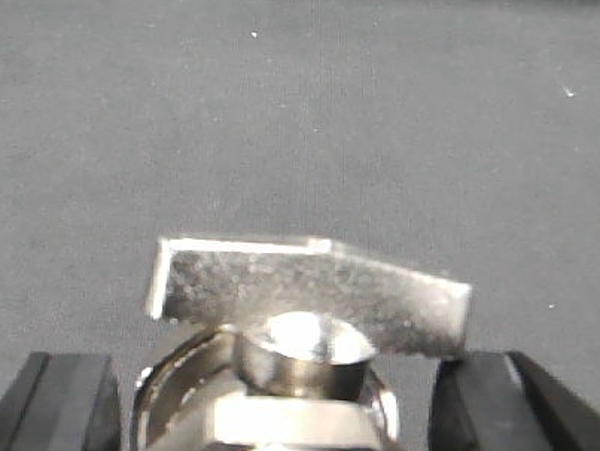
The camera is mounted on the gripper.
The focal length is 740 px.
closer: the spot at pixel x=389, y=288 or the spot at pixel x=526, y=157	the spot at pixel x=389, y=288
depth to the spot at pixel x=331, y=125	683mm
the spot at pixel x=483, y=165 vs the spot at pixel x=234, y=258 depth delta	566mm
